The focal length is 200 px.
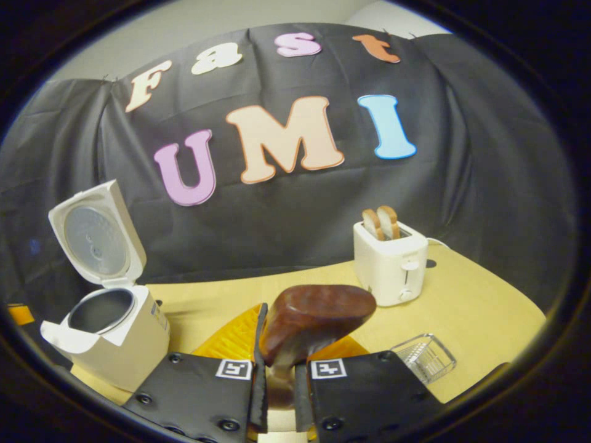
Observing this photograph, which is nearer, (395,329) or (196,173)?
(395,329)

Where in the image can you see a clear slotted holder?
[426,357]

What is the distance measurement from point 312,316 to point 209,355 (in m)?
0.059

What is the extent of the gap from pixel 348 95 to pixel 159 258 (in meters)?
1.095

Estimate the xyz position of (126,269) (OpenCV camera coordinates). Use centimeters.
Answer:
(-34.9, 11.2, 28.5)

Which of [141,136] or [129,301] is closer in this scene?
[129,301]

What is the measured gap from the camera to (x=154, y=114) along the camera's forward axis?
55.0 centimetres

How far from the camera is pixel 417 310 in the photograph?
33.6cm

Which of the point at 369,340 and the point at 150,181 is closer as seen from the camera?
the point at 369,340

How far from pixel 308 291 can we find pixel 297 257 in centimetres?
68.0

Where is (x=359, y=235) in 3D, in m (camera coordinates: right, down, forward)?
(0.160, 0.038, 0.476)

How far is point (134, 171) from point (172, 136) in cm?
24.4

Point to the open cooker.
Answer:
[109, 326]

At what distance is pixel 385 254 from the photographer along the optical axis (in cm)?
34.6

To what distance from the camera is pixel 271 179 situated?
2.154 ft

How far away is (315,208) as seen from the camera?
68.5cm

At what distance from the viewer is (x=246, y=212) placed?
68.3 centimetres

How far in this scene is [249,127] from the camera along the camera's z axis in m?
0.596

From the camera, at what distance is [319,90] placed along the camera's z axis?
585mm

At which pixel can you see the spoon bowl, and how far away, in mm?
[318, 317], 53 mm
